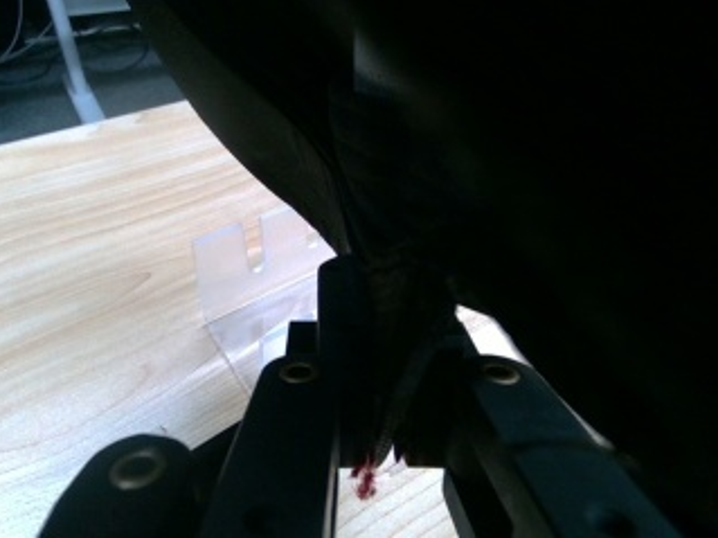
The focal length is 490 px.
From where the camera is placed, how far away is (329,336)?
84 mm

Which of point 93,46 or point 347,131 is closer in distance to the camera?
point 347,131

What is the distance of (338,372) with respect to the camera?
78 mm

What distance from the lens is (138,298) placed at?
27.4cm

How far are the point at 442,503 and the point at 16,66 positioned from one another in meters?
1.68

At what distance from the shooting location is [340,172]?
80 millimetres

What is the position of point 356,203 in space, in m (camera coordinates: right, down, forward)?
(-0.001, -0.011, 0.082)

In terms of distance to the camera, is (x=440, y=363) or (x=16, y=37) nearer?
(x=440, y=363)

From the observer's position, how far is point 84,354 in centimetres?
24.7

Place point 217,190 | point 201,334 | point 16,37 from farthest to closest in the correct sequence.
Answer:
point 16,37, point 217,190, point 201,334

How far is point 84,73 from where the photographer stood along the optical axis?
1351mm

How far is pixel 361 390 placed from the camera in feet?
0.26

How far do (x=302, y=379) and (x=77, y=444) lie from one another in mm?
205

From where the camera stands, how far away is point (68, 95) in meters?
1.29

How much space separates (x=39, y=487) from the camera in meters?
0.20

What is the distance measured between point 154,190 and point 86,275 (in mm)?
82

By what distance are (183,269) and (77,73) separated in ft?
4.16

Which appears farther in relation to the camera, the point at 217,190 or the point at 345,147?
the point at 217,190

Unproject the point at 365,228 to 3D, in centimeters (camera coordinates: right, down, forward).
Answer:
(0.1, -0.7, 8.3)

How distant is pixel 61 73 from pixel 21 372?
1.42 meters

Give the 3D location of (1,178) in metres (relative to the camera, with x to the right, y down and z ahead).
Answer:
(-0.248, -0.062, 0.316)

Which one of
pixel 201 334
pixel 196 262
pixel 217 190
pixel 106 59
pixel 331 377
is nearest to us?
pixel 331 377

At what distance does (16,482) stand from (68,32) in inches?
53.58
